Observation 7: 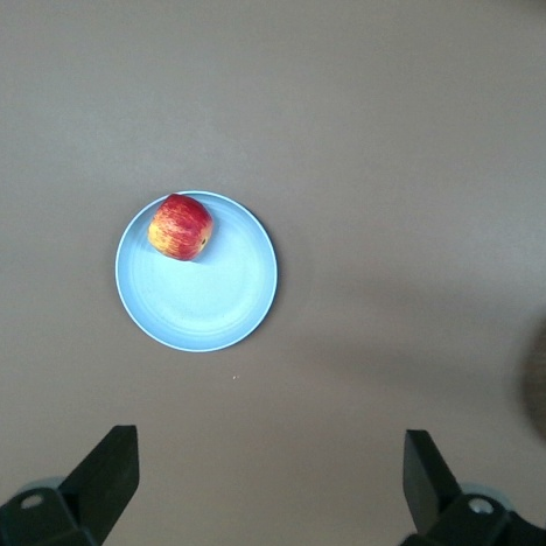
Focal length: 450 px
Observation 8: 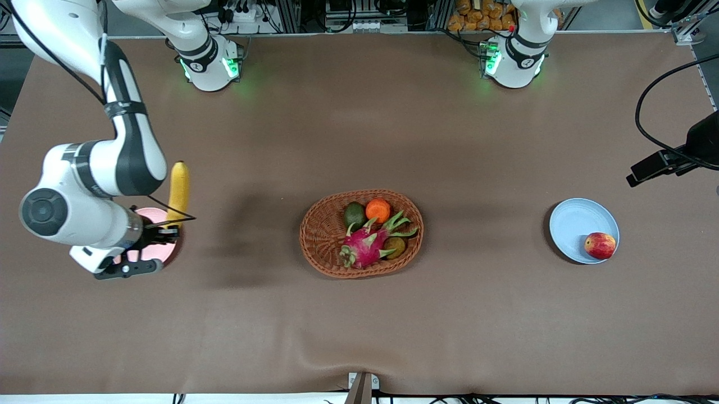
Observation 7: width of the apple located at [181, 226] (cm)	6.5
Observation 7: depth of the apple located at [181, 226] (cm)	50.4
